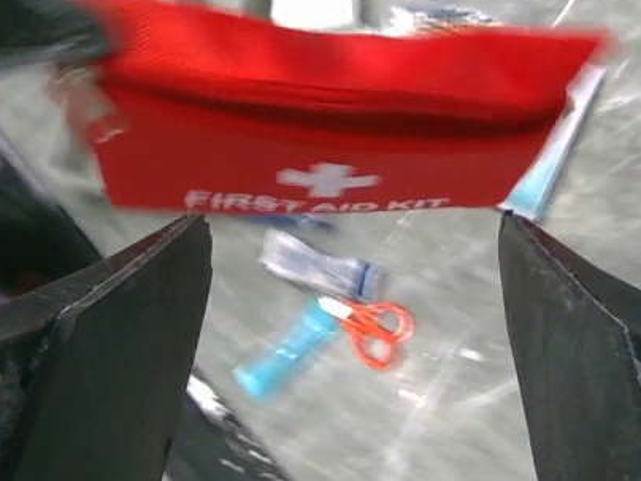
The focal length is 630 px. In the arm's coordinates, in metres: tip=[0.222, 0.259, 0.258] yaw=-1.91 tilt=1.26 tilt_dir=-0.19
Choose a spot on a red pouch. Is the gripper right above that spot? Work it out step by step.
Red pouch: at (229, 113)
Where the gripper would land: (552, 318)
Error right in the image ≈ -0.053 m
Error up in the image ≈ 0.045 m
Image right, in the arm's axes = (cos(yaw), sin(yaw)) = (cos(-1.91), sin(-1.91)) = (-0.333, -0.943)
Image up, in the arm's axes = (-sin(yaw), cos(yaw)) = (0.943, -0.333)
Move = error right × image right + error up × image up = -0.053 × (-0.333, -0.943) + 0.045 × (0.943, -0.333) = (0.060, 0.035) m
New position = tip + move = (0.222, 0.259) + (0.060, 0.035) = (0.282, 0.294) m
Distance to move = √(0.060² + 0.035²) = 0.069 m
Lined up (within 0.02 m)? 0.069 ≥ 0.02, so no
